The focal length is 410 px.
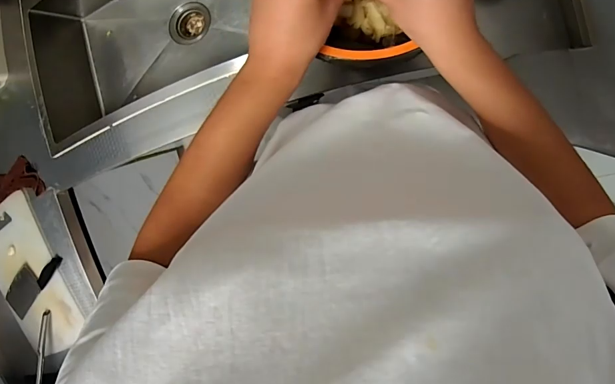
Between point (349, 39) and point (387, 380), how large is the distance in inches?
16.89

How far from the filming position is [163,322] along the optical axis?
0.207 m

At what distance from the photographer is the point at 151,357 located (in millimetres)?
196

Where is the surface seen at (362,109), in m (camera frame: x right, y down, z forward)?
(0.048, -0.074, 0.360)

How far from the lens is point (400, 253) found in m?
0.225

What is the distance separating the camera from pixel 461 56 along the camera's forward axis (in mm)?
329

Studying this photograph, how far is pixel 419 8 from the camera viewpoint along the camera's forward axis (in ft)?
1.062

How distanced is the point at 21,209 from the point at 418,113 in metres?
0.942

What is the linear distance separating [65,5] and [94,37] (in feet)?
0.418

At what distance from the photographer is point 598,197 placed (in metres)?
0.325

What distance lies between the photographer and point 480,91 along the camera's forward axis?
0.331 m

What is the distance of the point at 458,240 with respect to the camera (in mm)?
225

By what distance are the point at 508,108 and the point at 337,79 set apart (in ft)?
1.670

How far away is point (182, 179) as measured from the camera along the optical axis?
1.214ft

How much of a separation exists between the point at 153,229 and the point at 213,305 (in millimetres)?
186

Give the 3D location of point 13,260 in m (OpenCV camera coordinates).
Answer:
(-0.778, 0.136, 0.872)

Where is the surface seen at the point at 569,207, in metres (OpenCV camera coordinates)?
(0.236, 0.006, 0.320)

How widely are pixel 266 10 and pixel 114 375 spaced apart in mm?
301
